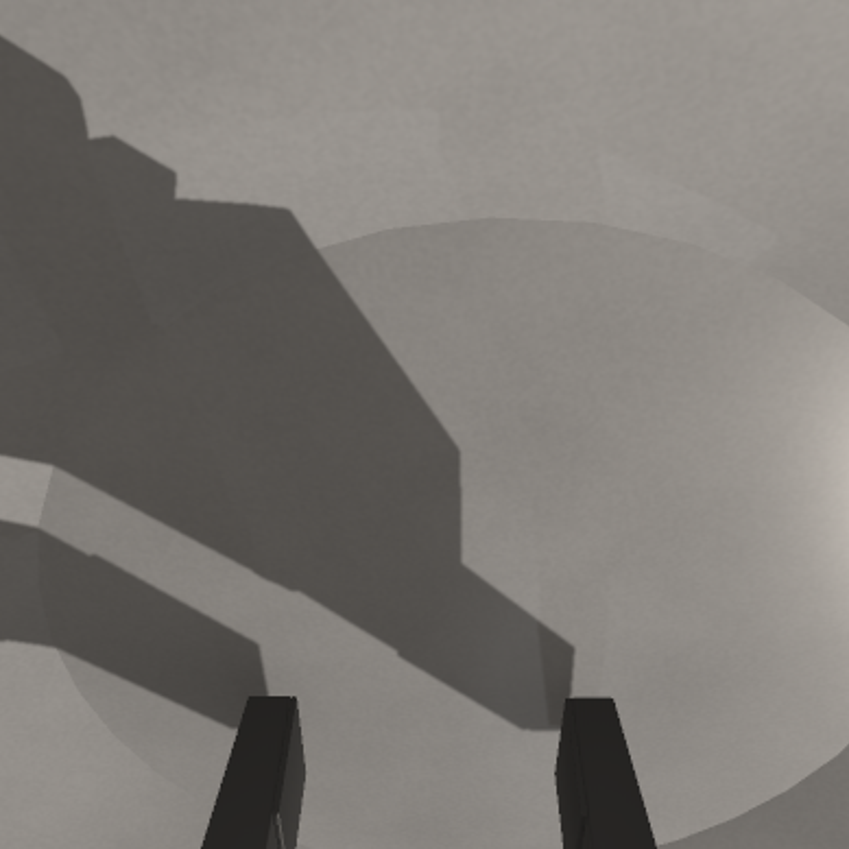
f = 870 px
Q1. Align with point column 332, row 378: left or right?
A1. Left.

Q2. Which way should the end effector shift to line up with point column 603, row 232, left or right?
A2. Right.

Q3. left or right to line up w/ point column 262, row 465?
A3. Left.

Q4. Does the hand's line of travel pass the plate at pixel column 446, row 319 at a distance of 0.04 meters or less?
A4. No.

